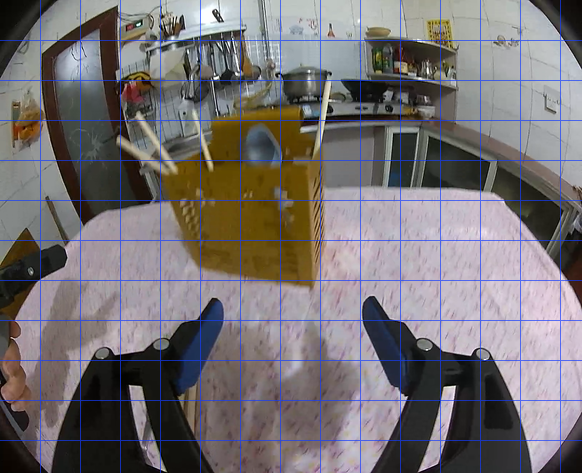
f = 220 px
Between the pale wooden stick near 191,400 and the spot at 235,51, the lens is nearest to the pale wooden stick near 191,400.
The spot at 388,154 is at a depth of 1134 mm.
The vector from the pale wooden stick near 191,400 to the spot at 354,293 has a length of 185 mm.
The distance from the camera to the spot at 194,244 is 242 mm.
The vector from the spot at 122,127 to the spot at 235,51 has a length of 818 mm.
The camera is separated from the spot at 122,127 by 957 mm.
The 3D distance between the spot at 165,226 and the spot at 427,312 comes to 405 mm.
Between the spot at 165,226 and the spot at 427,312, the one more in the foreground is the spot at 427,312.
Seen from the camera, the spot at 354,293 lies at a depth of 216 mm.
